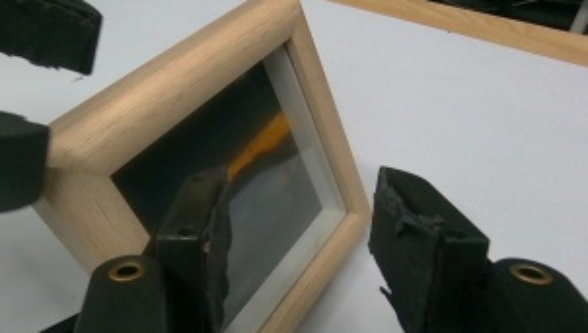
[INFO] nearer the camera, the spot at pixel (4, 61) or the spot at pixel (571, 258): The spot at pixel (571, 258).
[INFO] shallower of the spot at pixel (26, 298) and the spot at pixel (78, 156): The spot at pixel (78, 156).
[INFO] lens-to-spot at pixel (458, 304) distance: 6.6 centimeters.
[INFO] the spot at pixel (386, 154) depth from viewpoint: 27.1 centimeters.
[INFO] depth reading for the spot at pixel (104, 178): 10.9 centimeters.
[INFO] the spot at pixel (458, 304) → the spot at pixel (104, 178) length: 8.9 centimeters.
